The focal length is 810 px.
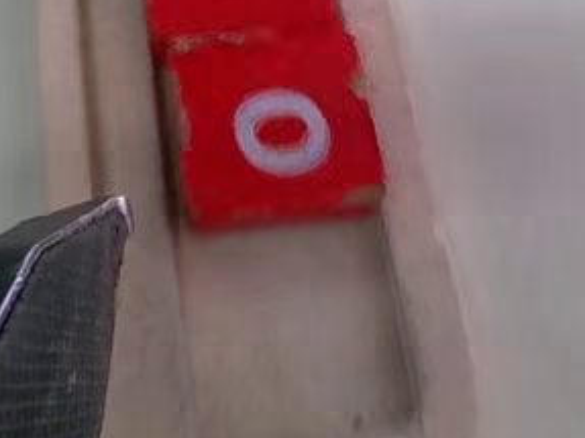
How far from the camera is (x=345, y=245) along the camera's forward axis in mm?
120

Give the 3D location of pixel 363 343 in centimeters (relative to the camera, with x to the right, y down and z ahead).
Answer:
(1.0, 1.8, 11.5)

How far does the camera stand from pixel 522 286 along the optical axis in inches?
4.96

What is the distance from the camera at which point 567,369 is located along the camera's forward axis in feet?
0.394

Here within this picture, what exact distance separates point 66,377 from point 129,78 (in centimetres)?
6.1

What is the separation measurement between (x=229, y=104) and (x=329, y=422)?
0.049 meters

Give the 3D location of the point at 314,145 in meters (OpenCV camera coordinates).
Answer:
(0.004, -0.011, 0.123)

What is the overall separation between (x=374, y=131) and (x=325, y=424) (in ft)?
0.148

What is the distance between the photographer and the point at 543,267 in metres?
0.128

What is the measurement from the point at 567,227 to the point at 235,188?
0.055 metres

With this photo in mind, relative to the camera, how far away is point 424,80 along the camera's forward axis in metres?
0.143

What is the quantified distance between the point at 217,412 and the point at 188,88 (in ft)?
0.160

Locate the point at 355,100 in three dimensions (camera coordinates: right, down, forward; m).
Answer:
(0.010, -0.019, 0.127)

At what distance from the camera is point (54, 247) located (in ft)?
0.258

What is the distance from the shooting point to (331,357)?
0.114 meters

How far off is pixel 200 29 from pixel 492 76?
0.054 m

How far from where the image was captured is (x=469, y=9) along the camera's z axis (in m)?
0.151

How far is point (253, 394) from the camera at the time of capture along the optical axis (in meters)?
0.111
